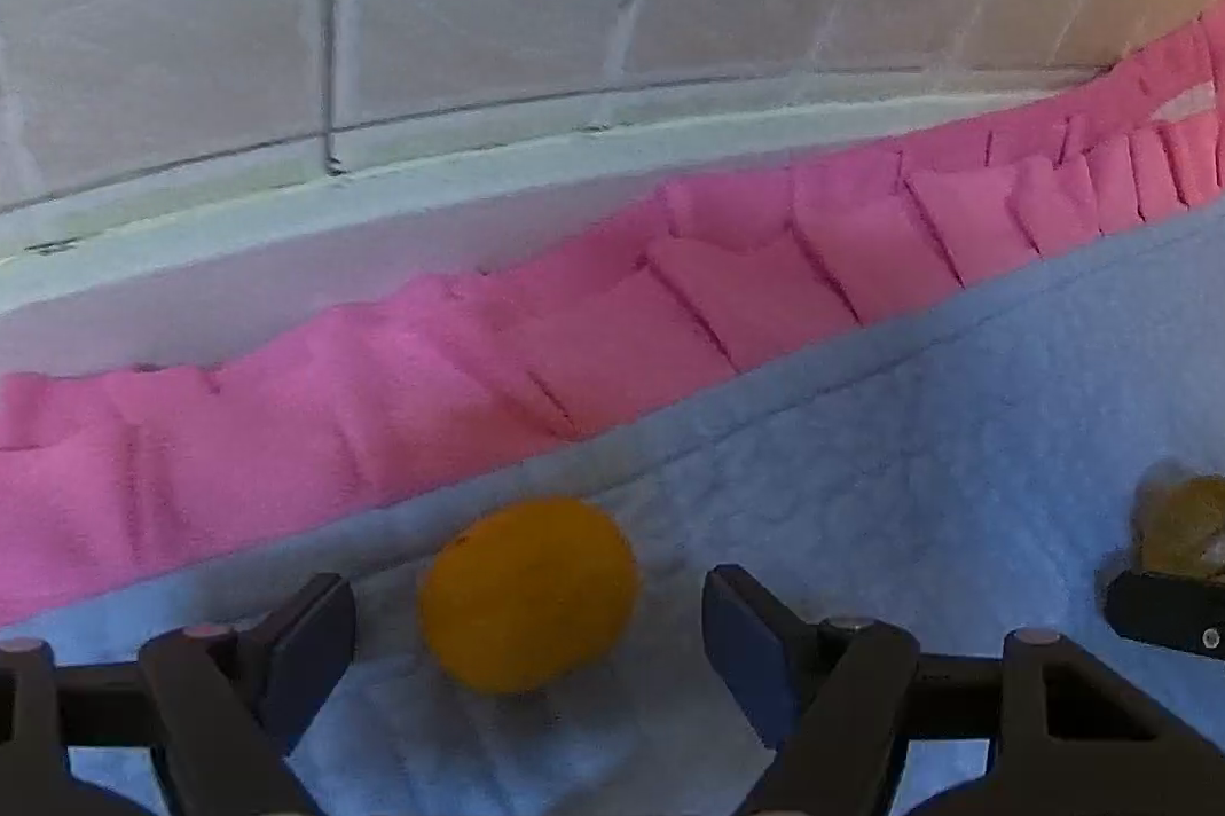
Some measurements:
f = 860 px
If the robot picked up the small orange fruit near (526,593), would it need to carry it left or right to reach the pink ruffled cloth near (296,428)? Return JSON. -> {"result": "left"}
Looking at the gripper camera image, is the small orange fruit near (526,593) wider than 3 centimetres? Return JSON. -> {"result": true}
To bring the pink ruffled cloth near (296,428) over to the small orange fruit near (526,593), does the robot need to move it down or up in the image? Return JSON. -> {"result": "down"}
